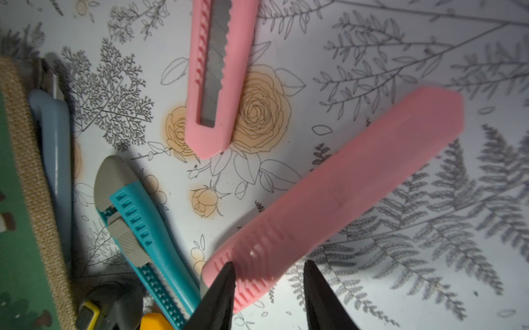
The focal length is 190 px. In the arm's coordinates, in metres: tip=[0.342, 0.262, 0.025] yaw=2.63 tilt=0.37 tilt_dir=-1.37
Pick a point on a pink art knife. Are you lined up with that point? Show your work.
Pink art knife: pixel (343, 194)
Where the gripper would land: (268, 271)
Error right in the picture ≈ 0.032 m
Error up in the picture ≈ 0.042 m
Picture right, in the arm's axes = (cos(yaw), sin(yaw)) = (cos(2.63), sin(2.63)) = (-0.872, 0.490)
Picture up, in the arm's axes = (-sin(yaw), cos(yaw)) = (-0.490, -0.872)
Move = error right × picture right + error up × picture up = 0.032 × (-0.872, 0.490) + 0.042 × (-0.490, -0.872) = (-0.048, -0.021) m
New position = tip + move = (0.342, 0.262) + (-0.048, -0.021) = (0.294, 0.241) m
Length of the move = √((-0.048)² + (-0.021)²) = 0.052 m
Lined up (within 0.02 m)? 0.052 ≥ 0.02, so no
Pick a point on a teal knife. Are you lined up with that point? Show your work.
Teal knife: pixel (143, 228)
Where the gripper would land: (268, 271)
Error right in the picture ≈ -0.078 m
Error up in the picture ≈ 0.012 m
Picture right, in the arm's axes = (cos(yaw), sin(yaw)) = (cos(2.63), sin(2.63)) = (-0.872, 0.490)
Picture up, in the arm's axes = (-sin(yaw), cos(yaw)) = (-0.490, -0.872)
Move = error right × picture right + error up × picture up = -0.078 × (-0.872, 0.490) + 0.012 × (-0.490, -0.872) = (0.062, -0.049) m
New position = tip + move = (0.342, 0.262) + (0.062, -0.049) = (0.404, 0.213) m
Length of the move = √(0.062² + (-0.049)²) = 0.079 m
Lined up (within 0.02 m)? 0.079 ≥ 0.02, so no
